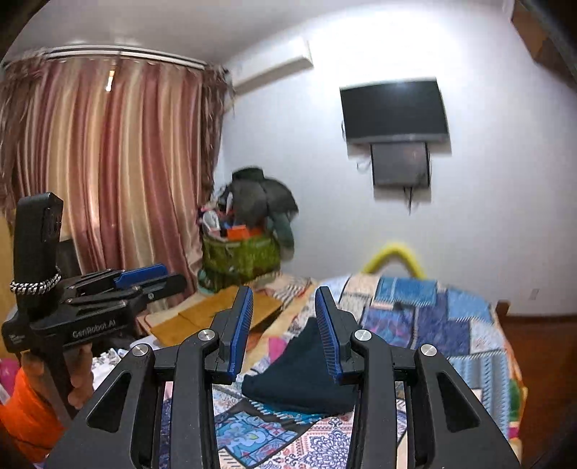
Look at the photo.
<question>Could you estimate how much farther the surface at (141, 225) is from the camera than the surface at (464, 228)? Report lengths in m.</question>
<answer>0.32 metres</answer>
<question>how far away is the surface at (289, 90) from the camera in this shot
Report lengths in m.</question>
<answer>1.61 metres</answer>
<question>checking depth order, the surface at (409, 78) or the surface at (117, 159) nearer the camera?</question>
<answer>The surface at (409, 78)</answer>
